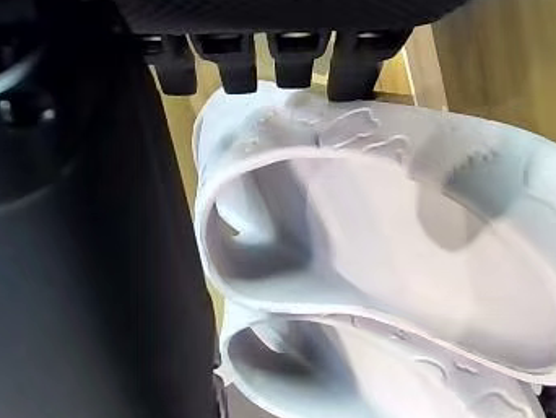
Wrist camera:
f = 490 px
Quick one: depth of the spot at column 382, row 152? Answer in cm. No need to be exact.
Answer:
13
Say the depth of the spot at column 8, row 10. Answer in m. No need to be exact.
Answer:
0.05
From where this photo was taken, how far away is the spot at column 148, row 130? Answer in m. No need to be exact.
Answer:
0.06
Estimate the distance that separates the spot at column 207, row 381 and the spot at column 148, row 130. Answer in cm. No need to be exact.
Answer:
4
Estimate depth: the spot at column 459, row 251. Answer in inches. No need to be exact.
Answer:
5
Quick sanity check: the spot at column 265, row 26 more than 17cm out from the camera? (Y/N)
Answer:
N
